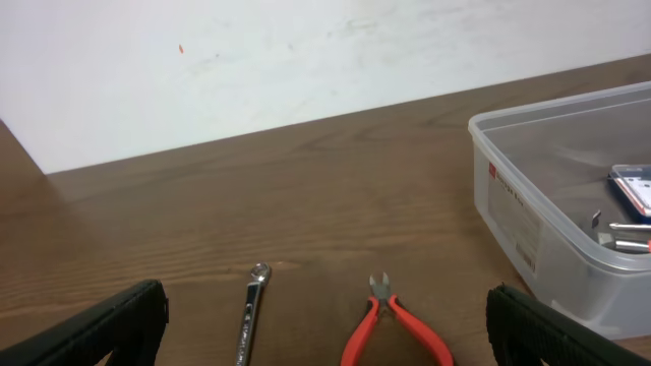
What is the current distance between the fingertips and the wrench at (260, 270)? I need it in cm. approximately 24.8 cm
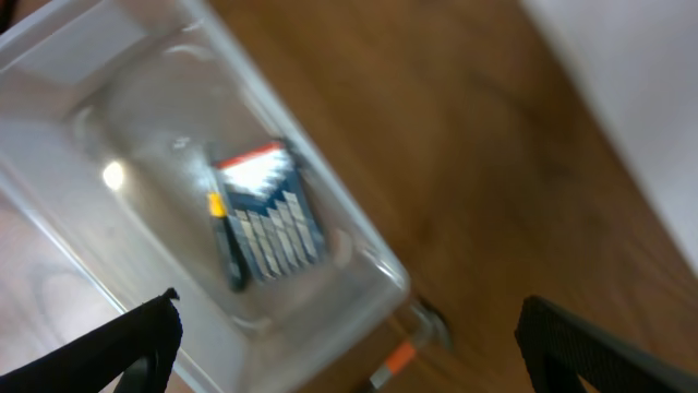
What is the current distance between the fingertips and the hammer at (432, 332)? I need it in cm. approximately 35.0 cm
